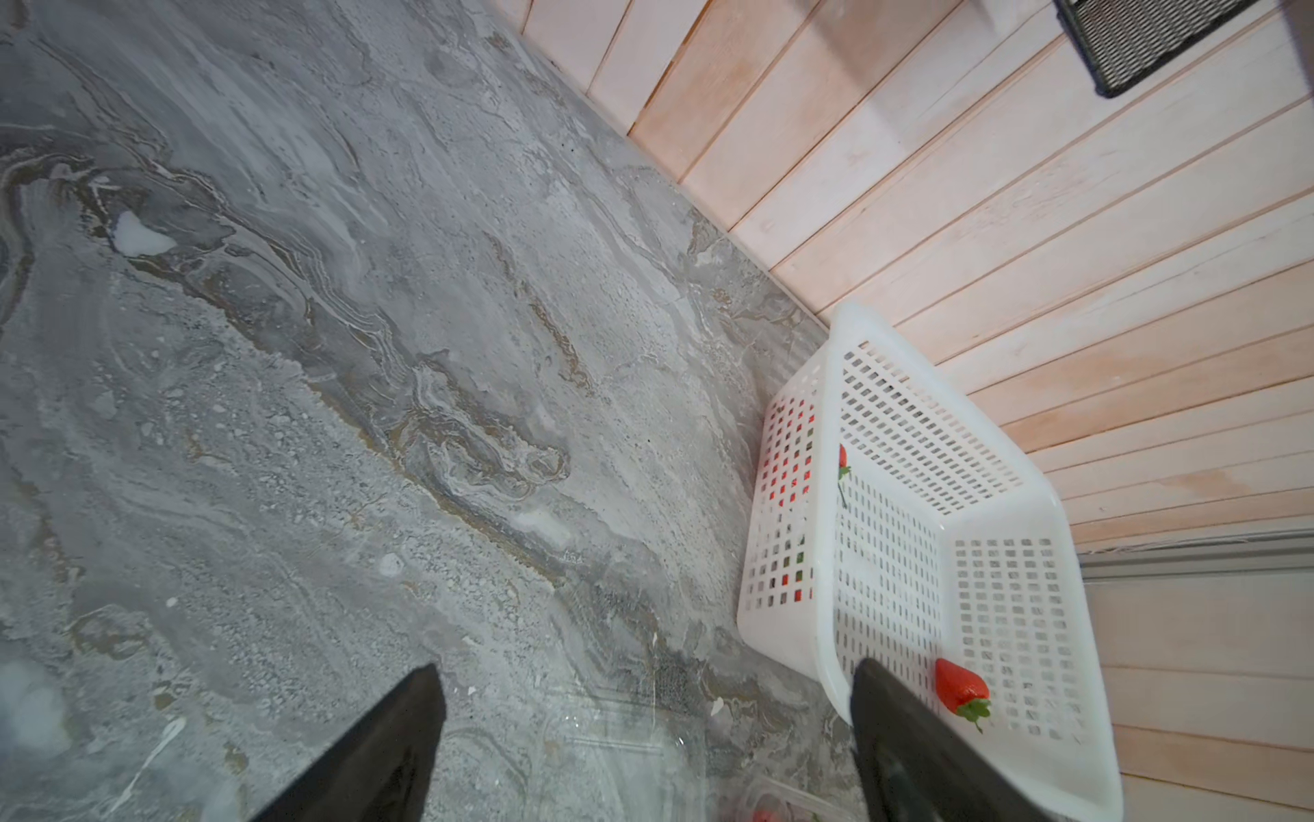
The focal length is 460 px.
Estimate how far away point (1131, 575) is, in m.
0.679
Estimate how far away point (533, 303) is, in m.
0.313
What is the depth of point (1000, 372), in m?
0.526
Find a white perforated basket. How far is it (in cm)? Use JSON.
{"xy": [887, 371], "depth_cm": 36.8}
